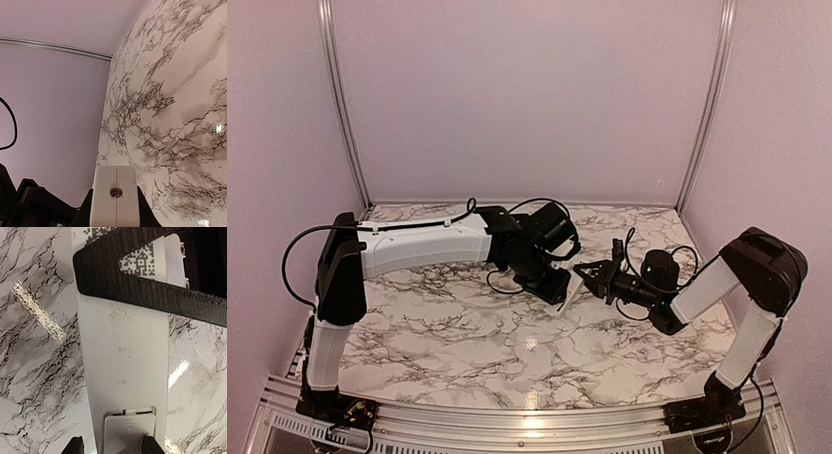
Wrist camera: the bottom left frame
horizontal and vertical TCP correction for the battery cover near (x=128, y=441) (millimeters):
8 to the right, 3 up
